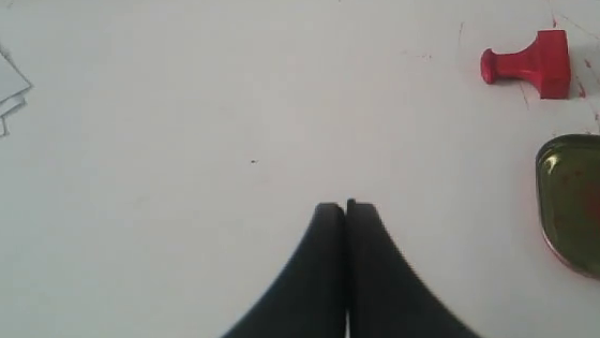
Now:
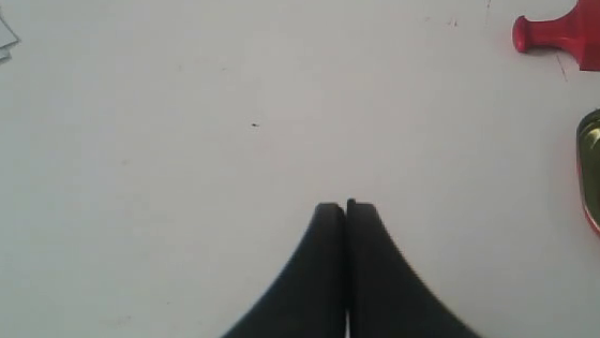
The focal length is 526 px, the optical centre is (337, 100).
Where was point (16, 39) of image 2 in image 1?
[29, 84]
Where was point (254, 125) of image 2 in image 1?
[252, 162]
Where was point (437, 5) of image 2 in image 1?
[413, 38]
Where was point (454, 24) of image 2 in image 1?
[429, 56]
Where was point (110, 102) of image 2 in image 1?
[121, 145]
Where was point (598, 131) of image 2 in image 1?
[555, 157]
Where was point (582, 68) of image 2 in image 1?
[542, 96]
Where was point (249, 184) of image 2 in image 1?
[250, 218]
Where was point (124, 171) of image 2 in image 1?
[139, 210]
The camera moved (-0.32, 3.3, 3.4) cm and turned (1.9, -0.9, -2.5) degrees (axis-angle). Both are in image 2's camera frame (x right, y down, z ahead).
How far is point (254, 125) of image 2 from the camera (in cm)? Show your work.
In image 1: (252, 162)
Lens distortion: small
With the camera's turn undone = (252, 162) rotated by (-1.9, 0.9, 2.5) degrees = (257, 176)
Disparity in y = 176 - 125 = 51 px
Pixels from centre = 176 - 100 = 76 px
Depth = (focal length × move down - pixels from centre × move ahead) / disparity = (526 × 3.3 - 76 × 3.4) / 51 = (1735.8 - 258.4) / 51 = 1477.4 / 51 = 29.0 cm
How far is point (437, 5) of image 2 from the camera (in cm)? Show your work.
In image 1: (413, 38)
Lens distortion: small
With the camera's turn undone = (413, 38) rotated by (-1.9, 0.9, 2.5) degrees = (423, 59)
Disparity in y = 59 - 5 = 54 px
Pixels from centre = 59 - 100 = -41 px
Depth = (focal length × move down - pixels from centre × move ahead) / disparity = (526 × 3.3 - (-41) × 3.4) / 54 = (1735.8 - (-139.4)) / 54 = 1875.2 / 54 = 34.7 cm
